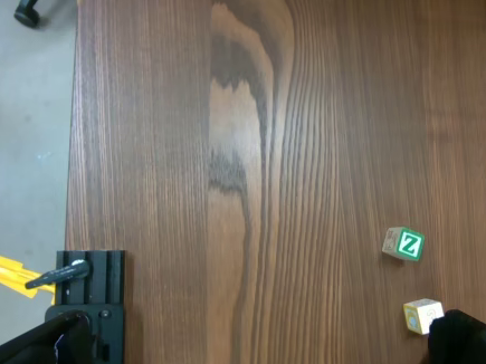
For my lab report, what is the width of the green-faced cube at <403, 241>?

3.9 centimetres

What's the camera depth reading for the green-faced cube at <403, 241>?

It's 39.8 centimetres away.

